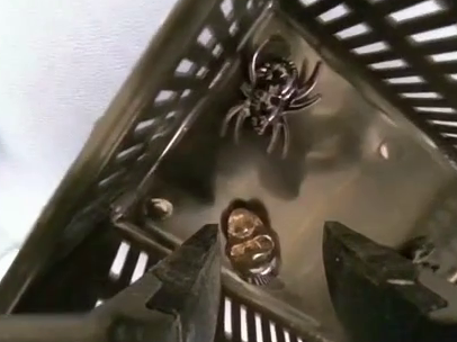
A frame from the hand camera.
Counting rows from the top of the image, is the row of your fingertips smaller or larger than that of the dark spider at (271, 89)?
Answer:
Larger.
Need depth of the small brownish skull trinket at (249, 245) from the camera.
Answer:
12.6 cm.
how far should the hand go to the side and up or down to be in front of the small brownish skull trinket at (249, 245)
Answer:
0.5 cm left, then 0.9 cm down.
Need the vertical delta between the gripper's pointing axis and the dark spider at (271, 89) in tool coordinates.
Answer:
4.3 cm up.
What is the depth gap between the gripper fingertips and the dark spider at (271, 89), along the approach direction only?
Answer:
1.6 cm.
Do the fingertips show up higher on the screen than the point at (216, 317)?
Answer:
Yes.
